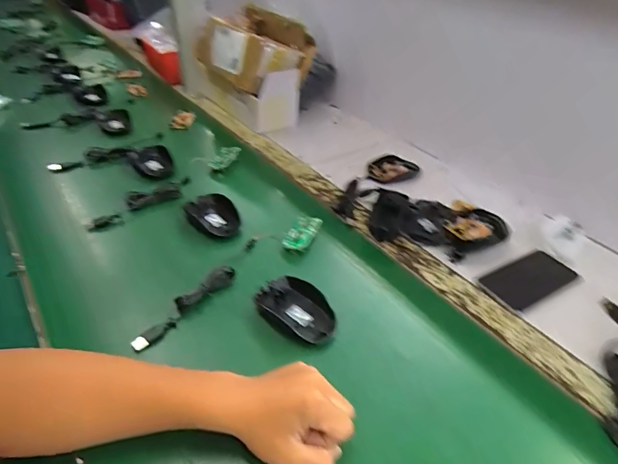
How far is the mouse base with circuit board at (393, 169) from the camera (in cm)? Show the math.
Edge pixels: (366, 175), (420, 168)
Physical size ≈ 9.8 cm
Apparent size = √((420 - 366)² + (175 - 168)²) = 54 px
Focal length ≈ 400 px
Distance from the camera = focal length × physical size / apparent size = 400 × 9.8 / 54 = 72.6 cm
